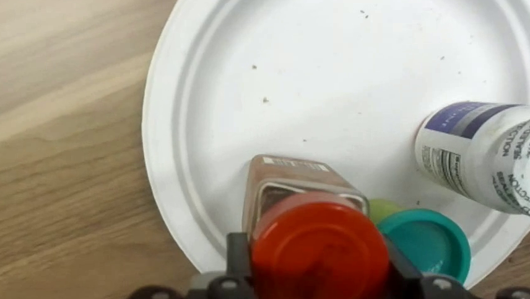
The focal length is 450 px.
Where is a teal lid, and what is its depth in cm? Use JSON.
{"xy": [420, 231], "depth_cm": 20.6}
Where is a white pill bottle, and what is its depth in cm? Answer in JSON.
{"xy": [525, 158], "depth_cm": 16.7}
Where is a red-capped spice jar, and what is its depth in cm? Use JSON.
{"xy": [319, 248], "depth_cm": 14.0}
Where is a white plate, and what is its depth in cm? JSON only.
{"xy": [308, 62], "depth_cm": 23.5}
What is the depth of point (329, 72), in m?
0.24
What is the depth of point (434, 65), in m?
0.24
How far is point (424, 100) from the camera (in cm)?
24.3
